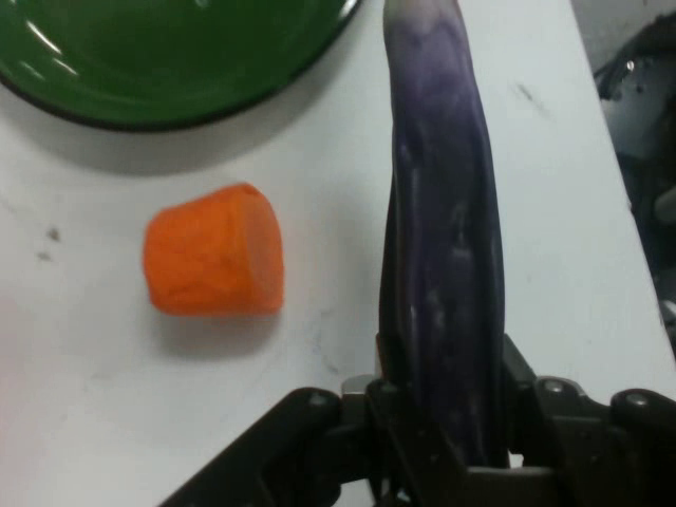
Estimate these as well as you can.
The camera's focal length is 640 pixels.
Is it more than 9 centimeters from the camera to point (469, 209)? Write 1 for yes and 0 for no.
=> 1
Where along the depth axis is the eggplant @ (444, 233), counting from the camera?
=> approximately 16.1 centimeters
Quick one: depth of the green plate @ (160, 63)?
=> approximately 32.1 centimeters
